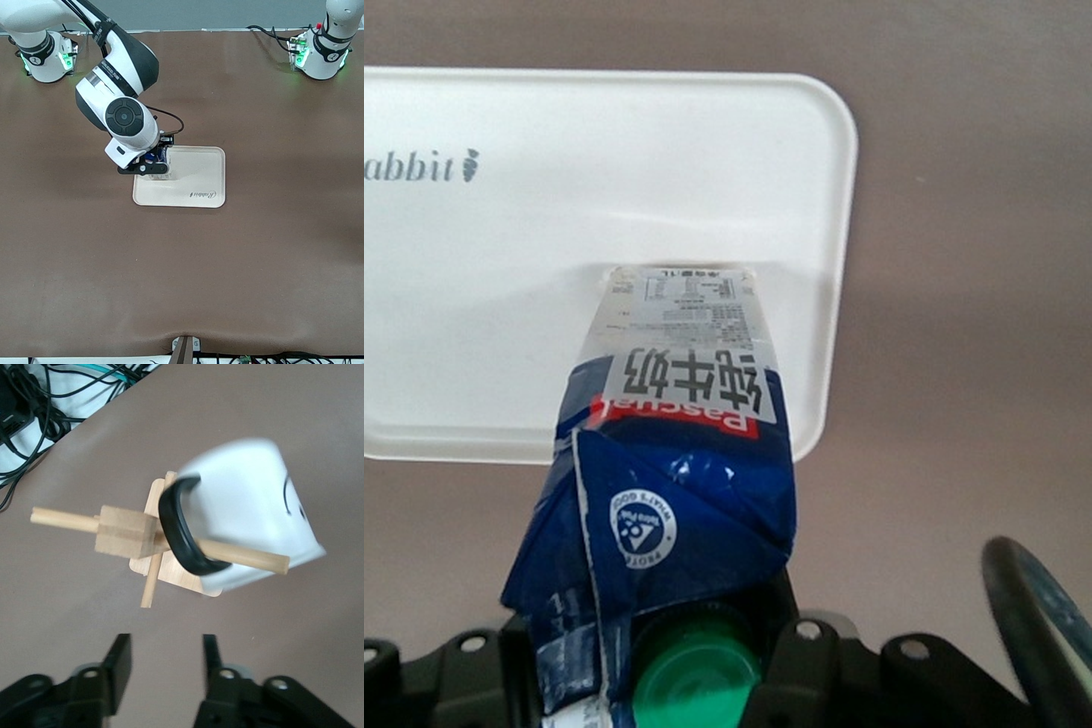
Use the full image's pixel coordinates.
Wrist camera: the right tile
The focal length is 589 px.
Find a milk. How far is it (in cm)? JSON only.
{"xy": [674, 485], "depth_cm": 14.3}
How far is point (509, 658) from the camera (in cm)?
10.9
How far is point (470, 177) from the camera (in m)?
0.29
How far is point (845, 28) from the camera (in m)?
0.27
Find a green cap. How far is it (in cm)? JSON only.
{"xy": [696, 677], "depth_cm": 12.9}
